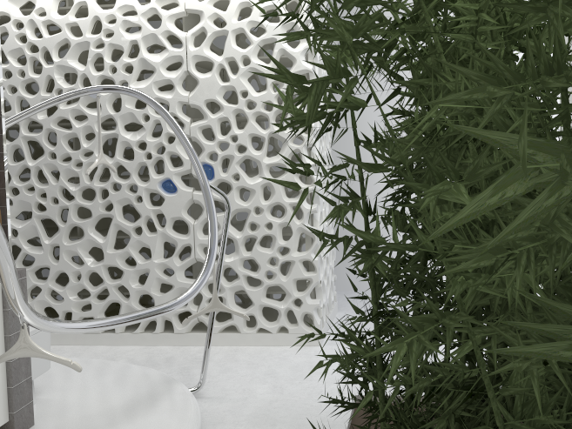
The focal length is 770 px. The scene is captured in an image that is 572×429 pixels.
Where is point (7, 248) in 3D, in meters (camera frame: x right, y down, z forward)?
(-0.89, 0.11, 2.53)

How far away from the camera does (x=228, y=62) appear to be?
6165 millimetres

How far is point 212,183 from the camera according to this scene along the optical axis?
6.19 meters

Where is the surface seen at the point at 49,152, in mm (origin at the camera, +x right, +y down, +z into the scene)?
(-1937, -509, 6422)

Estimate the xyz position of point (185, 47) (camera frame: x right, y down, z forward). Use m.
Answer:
(-0.80, -1.33, 6.13)

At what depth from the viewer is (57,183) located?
6450 millimetres

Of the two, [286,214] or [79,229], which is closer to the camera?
[286,214]

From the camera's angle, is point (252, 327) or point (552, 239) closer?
point (552, 239)

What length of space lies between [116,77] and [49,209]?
4.01 ft

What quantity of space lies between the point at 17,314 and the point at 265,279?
3325mm

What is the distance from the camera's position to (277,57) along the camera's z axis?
603cm

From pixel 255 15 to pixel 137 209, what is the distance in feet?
5.97

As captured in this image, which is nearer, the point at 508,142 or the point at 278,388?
the point at 508,142

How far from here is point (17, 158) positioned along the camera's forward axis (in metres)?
7.69

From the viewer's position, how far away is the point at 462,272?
1235mm

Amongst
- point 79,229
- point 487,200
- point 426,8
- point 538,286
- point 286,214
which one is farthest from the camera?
point 79,229

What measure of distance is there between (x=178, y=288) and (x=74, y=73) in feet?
6.73

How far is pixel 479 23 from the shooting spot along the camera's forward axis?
5.31 feet

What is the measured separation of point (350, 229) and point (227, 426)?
3.35 metres

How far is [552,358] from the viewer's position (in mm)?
695

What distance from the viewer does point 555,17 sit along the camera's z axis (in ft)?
4.41

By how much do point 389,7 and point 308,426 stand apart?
11.6 ft

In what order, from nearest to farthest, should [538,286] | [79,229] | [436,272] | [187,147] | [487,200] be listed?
[487,200] → [538,286] → [436,272] → [187,147] → [79,229]
